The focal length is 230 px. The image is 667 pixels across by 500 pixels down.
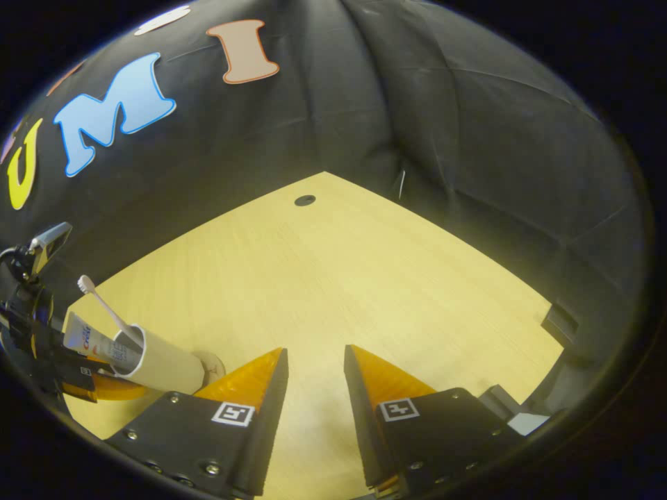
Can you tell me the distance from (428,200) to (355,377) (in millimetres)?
613

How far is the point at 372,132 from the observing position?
2.027 feet

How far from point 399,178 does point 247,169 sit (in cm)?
49.6

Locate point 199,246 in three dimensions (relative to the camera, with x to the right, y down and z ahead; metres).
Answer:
(-0.331, -0.017, 0.501)

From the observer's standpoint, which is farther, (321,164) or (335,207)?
(321,164)

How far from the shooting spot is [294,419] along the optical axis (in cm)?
18.3

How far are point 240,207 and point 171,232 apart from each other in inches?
9.26

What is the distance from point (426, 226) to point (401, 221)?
5.0 cm

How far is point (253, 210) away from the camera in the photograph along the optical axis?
0.598m

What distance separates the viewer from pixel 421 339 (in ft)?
0.811

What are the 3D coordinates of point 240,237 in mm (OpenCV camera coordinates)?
(-213, -38, 498)

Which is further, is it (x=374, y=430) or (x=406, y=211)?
(x=406, y=211)

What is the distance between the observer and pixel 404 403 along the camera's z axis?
6.7 cm

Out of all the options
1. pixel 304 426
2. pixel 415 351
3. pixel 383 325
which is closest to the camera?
pixel 304 426

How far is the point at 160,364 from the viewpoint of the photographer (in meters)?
0.155

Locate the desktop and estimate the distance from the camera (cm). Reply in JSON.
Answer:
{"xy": [352, 278], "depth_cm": 34.7}

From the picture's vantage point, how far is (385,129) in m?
0.605

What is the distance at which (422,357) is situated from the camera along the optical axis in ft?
0.742

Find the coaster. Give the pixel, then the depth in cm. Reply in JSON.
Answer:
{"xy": [211, 364], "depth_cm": 24.7}
